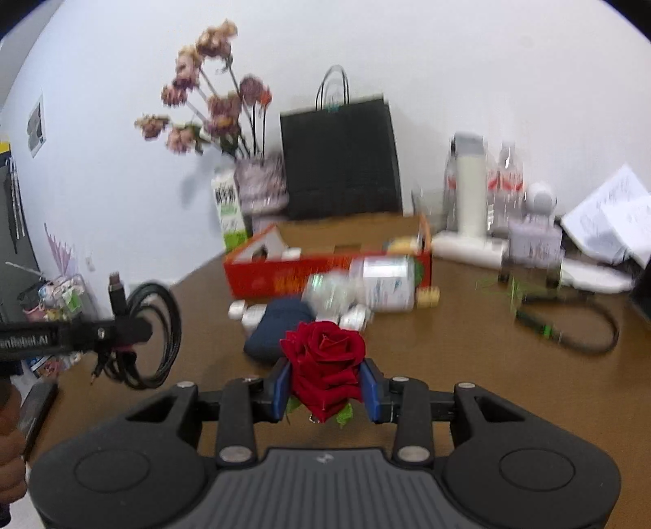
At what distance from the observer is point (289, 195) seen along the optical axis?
69.5 centimetres

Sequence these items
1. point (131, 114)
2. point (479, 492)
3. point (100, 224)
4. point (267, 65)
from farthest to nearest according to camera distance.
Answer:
1. point (100, 224)
2. point (131, 114)
3. point (267, 65)
4. point (479, 492)

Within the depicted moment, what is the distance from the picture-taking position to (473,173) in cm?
51.0

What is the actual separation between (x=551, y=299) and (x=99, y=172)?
162.6 centimetres

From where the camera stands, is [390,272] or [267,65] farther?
[267,65]

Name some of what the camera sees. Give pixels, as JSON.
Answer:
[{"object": "tipped clear bottle", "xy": [381, 283]}]

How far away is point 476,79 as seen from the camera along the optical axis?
51.6 centimetres

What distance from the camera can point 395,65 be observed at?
0.564 metres

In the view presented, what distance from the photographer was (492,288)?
419 mm

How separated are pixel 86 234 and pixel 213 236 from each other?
0.970 m

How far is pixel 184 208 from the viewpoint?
3.133 feet

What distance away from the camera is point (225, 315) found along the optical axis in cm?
47.2

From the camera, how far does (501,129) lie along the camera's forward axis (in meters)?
0.553

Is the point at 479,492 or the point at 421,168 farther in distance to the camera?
the point at 421,168

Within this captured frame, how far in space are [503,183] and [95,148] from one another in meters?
1.574

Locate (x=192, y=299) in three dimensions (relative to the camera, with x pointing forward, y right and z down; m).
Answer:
(0.555, -0.266, 0.011)

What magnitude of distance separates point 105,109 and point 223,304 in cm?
117.4

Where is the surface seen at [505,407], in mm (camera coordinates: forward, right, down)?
(72, 51, 33)
